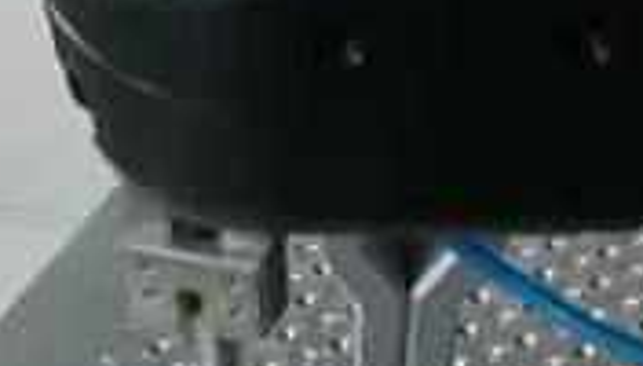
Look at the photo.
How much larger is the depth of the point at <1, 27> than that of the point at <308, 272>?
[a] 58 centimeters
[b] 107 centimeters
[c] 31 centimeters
b
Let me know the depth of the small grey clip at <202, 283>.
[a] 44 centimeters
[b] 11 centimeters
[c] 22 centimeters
c
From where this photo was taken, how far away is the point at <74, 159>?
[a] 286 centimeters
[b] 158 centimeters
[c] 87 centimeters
b
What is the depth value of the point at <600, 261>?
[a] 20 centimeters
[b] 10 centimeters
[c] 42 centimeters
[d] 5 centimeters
c
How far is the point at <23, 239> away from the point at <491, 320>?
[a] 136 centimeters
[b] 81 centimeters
a
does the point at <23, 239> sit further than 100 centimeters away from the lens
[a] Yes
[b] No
a
